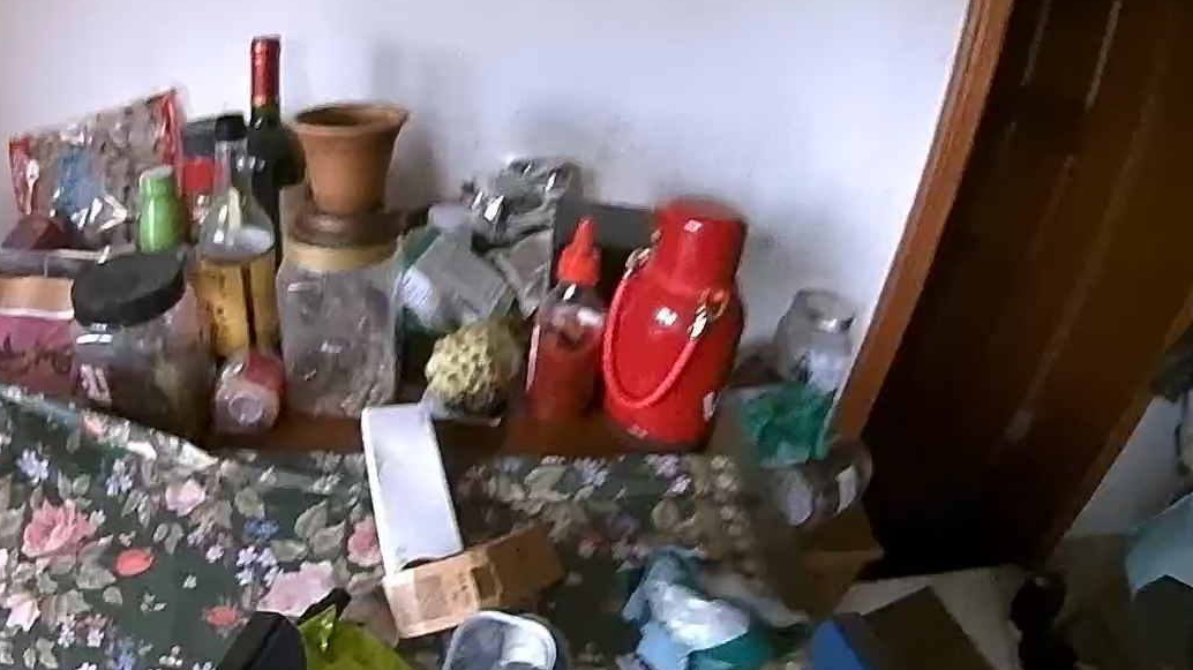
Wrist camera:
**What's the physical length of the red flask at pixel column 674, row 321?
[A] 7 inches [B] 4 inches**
[A]

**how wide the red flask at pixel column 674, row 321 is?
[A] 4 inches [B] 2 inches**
[A]

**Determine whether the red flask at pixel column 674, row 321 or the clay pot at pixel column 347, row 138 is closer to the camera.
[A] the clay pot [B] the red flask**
[A]

